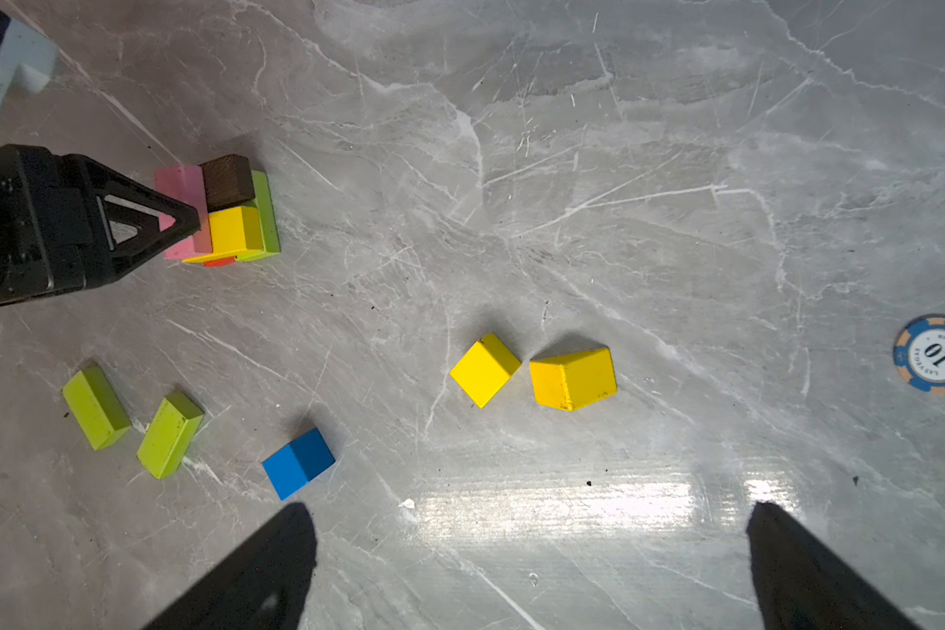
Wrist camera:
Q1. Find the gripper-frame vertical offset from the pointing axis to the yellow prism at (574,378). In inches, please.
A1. In the gripper frame, the vertical correction needed to align with the yellow prism at (574,378) is 3.5 in down.

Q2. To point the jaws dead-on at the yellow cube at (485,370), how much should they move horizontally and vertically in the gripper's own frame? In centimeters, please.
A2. Aligning the claw with the yellow cube at (485,370) in gripper coordinates takes 2.5 cm left and 8.8 cm down.

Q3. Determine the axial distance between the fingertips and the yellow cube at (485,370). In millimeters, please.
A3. Roughly 161 mm ahead of the tips.

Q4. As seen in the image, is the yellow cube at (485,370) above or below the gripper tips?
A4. In the image, the yellow cube at (485,370) is above the gripper tips.

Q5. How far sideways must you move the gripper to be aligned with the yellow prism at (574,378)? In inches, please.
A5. That's 1.2 in right.

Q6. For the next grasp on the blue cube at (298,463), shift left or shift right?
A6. The blue cube at (298,463)? left.

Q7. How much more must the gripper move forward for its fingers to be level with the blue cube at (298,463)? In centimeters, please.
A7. About 16.3 cm along the axis.

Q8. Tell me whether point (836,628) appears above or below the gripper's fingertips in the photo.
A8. In the photo, point (836,628) is below the gripper's fingertips.

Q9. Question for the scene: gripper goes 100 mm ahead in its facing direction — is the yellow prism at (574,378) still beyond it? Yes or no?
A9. Yes

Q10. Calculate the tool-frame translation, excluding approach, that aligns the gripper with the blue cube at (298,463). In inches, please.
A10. To center the blue cube at (298,463) on the tool axis, the gripper moves 6.3 in left and 6.6 in down.

